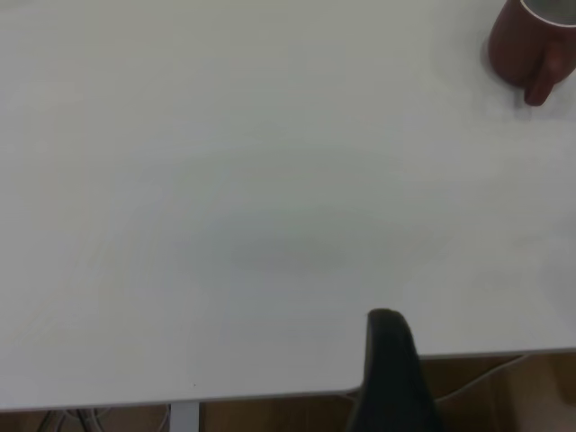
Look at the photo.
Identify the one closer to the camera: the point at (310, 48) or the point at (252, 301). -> point at (252, 301)
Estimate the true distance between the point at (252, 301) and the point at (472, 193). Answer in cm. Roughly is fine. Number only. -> 23
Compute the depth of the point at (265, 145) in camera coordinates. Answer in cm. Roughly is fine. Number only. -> 55
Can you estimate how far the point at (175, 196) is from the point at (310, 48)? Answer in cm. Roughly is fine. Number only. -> 23
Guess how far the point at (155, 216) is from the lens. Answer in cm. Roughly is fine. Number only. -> 52
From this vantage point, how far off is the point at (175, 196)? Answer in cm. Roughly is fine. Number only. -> 53
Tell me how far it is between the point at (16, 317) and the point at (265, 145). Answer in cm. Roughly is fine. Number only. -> 27
